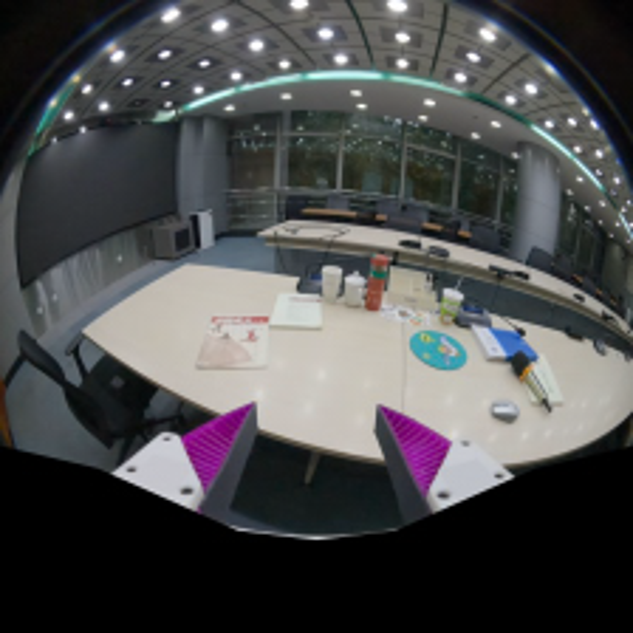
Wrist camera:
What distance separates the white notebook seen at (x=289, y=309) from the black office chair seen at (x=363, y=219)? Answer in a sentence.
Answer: The vector from the white notebook seen at (x=289, y=309) to the black office chair seen at (x=363, y=219) has a length of 237 centimetres.
